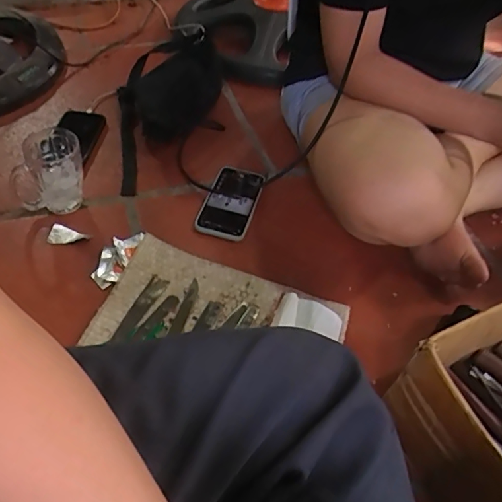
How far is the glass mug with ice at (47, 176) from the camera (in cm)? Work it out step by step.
Opposite edges: (54, 127), (54, 214)
Physical size: about 13.4 cm
Size in the image = 214 - 127 = 87 px
Focal length: about 480 px
Distance = focal length * physical size / size in the image = 480 * 13.4 / 87 = 73.9 cm
